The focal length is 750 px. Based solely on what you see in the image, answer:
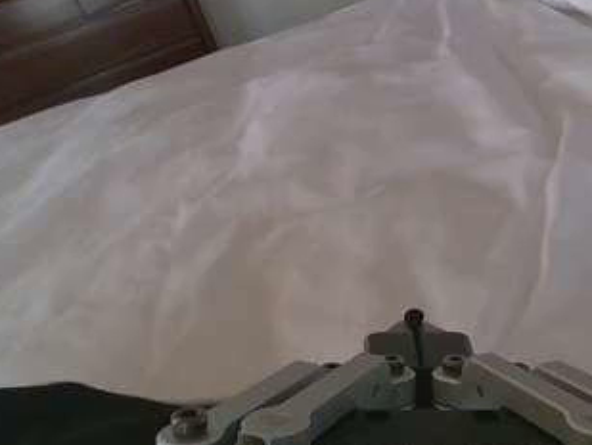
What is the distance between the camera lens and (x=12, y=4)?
8.945 ft

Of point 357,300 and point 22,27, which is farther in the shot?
point 22,27

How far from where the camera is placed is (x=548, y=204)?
0.459m

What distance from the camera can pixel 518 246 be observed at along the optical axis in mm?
432

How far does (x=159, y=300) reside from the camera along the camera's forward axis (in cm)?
53.5

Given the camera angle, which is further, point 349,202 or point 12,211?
point 12,211

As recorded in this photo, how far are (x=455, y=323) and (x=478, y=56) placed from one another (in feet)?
1.365

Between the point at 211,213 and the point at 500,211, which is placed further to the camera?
the point at 211,213

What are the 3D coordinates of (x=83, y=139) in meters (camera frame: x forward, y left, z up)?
(1.066, 0.291, 0.117)

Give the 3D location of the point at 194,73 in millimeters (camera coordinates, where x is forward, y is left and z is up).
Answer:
(1287, 171, 254)

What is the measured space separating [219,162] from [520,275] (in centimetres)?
41.7

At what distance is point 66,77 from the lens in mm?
2842

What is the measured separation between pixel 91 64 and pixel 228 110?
205.0cm

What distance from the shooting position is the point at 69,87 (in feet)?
9.377

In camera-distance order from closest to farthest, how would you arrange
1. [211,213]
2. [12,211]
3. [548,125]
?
1. [548,125]
2. [211,213]
3. [12,211]

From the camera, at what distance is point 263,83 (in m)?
0.977

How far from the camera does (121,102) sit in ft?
3.946

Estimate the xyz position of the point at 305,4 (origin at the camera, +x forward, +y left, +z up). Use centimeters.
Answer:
(327.4, -4.3, 96.3)

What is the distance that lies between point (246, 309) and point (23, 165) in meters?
0.686

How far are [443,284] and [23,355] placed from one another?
0.295 m

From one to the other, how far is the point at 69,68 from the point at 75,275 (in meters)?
2.371

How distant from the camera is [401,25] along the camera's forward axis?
3.217 feet

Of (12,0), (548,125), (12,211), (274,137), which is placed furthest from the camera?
(12,0)
